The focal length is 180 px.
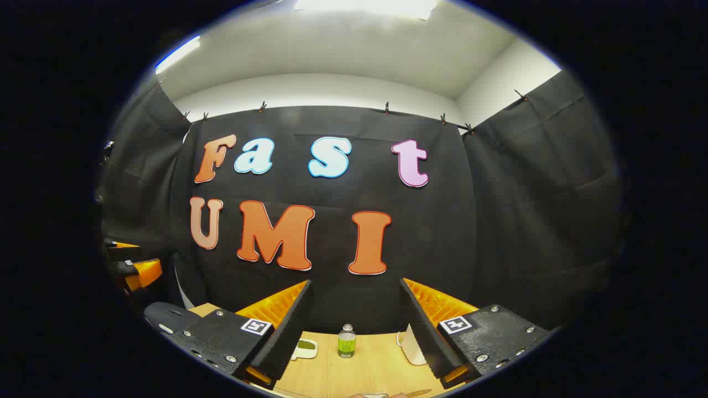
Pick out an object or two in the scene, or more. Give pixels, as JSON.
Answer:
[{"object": "table", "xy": [376, 371]}, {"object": "small bottle", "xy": [346, 340]}]

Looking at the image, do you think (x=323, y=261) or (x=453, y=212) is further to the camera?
(x=453, y=212)

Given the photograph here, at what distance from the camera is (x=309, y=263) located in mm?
643

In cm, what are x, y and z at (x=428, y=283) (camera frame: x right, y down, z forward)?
(31.3, 39.0, 64.2)

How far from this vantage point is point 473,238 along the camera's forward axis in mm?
715

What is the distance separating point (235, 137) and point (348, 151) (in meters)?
0.62

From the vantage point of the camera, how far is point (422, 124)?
929 millimetres

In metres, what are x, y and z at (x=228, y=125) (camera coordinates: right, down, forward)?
(-0.742, -0.519, 0.745)

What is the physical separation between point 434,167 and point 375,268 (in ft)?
2.04

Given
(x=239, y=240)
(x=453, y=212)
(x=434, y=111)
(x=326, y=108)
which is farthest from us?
(x=434, y=111)

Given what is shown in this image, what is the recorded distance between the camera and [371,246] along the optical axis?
679mm

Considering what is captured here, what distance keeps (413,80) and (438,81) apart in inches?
16.69

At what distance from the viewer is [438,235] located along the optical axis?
0.71 metres

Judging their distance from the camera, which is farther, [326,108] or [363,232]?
[326,108]

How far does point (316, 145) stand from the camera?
0.80 m

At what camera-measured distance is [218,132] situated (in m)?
0.72

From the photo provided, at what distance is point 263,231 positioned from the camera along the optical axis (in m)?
0.66

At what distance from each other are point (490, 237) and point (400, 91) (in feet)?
8.06
